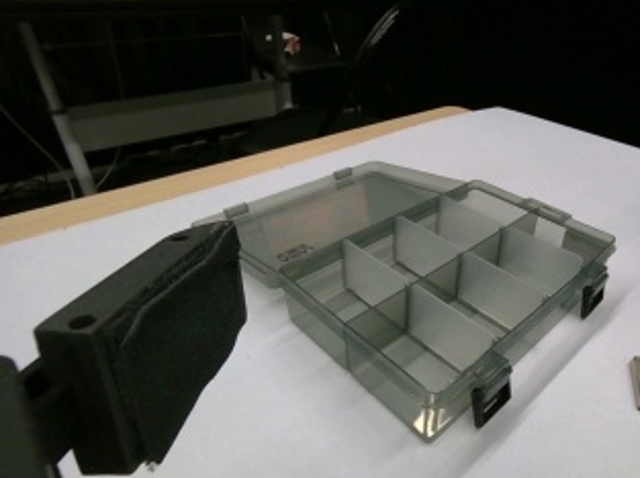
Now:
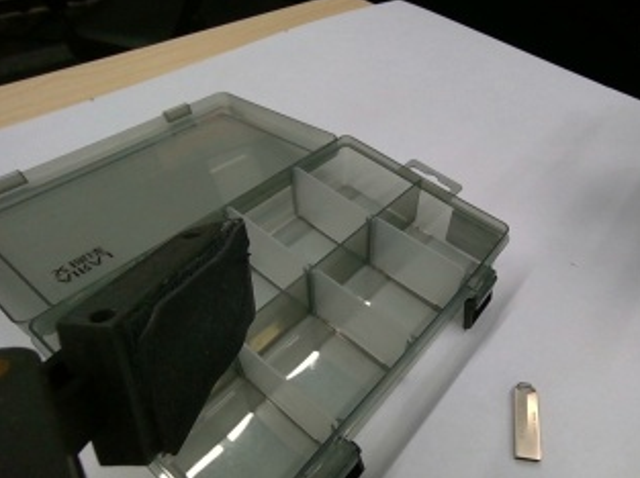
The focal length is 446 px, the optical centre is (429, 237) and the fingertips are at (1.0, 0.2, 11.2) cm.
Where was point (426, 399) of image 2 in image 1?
[554, 364]
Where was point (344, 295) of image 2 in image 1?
[493, 270]
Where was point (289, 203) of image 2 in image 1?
[432, 226]
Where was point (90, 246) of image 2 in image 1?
[298, 243]
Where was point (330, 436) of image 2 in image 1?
[490, 347]
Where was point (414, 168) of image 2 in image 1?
[530, 203]
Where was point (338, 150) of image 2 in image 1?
[468, 191]
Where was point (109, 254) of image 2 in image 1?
[311, 247]
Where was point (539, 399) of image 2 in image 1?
out of view
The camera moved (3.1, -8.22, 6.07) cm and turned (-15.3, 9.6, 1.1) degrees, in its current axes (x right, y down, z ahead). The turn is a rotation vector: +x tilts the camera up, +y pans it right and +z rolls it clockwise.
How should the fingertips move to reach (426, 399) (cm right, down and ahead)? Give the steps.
Match in image 1: (554, 364)
Lens distortion: small
With the camera's turn undone = (554, 364) rotated by (15.3, -9.6, -1.1) degrees = (474, 238)
Parallax in y = 238 - 399 = -161 px
Pixels from centre = 238 - 237 = 1 px
Depth = (focal length · move down - pixels from centre · move ahead) / parallax = (446 · (-8.22) - 1 · 6.07) / (-161) = (-3666.12 - 6.07) / (-161) = -3672.19 / (-161) = 22.8 cm
Right of the camera = (x - centre x) · depth / focal length = (426 - 429) · 22.8 / 446 = -0.2 cm
Down from the camera = (y - centre y) · depth / focal length = (399 - 237) · 22.8 / 446 = 8.3 cm
From the fingertips = (right, down, depth) - fingertips = (-0.2, 8.3, 22.8) - (1.0, 0.2, 11.2) = (-1.2, 8.1, 11.6) cm
Between the fingers? no
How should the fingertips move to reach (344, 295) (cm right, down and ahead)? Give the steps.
Match in image 1: (493, 270)
Lens distortion: small
With the camera's turn undone = (493, 270) rotated by (15.3, -9.6, -1.1) degrees = (417, 149)
Parallax in y = 149 - 295 = -146 px
Pixels from centre = 149 - 237 = -88 px
Depth = (focal length · move down - pixels from centre · move ahead) / parallax = (446 · (-8.22) - (-88) · 6.07) / (-146) = (-3666.12 - (-534.16)) / (-146) = -3131.96 / (-146) = 21.5 cm
Right of the camera = (x - centre x) · depth / focal length = (344 - 429) · 21.5 / 446 = -4.1 cm
Down from the camera = (y - centre y) · depth / focal length = (295 - 237) · 21.5 / 446 = 2.8 cm
From the fingertips = (right, down, depth) - fingertips = (-4.1, 2.8, 21.5) - (1.0, 0.2, 11.2) = (-5.1, 2.6, 10.3) cm
Between the fingers? no
